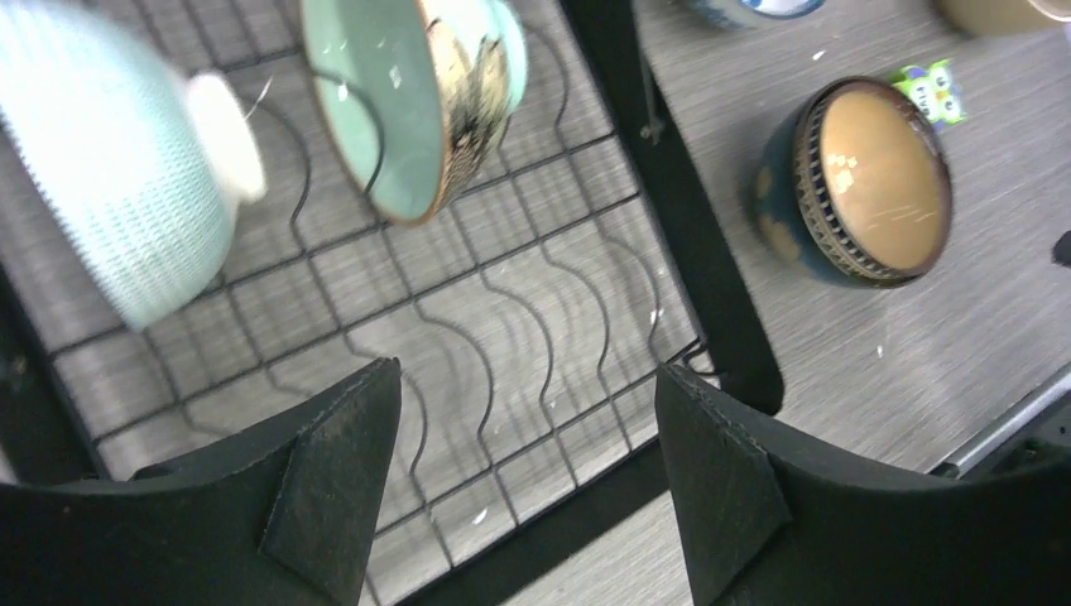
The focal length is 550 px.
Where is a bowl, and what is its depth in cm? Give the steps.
Position in the image: (853, 183)
Opposite edges: (830, 282), (889, 86)
Apparent size = √((889 − 830)² + (282 − 86)²) = 205 px
Physical size ≈ 12.1 cm
Depth = focal length × physical size / apparent size = 550 × 12.1 / 205 = 32.5 cm
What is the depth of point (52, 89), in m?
0.141
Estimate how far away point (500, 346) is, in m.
0.293
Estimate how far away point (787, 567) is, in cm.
7.2
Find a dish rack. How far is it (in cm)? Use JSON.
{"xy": [563, 284], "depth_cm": 30.8}
